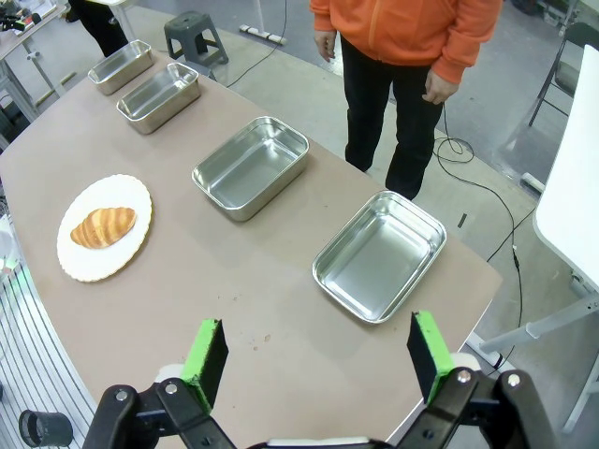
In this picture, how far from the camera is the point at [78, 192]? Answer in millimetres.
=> That's 619mm.
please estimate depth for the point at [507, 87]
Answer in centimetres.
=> Looks like 197.2cm.
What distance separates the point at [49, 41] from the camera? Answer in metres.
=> It's about 2.859m away.
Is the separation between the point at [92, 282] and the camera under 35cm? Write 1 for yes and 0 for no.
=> 0
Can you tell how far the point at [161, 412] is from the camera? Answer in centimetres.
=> Depth: 8.5cm.
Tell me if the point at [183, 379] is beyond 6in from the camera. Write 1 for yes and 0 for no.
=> 0
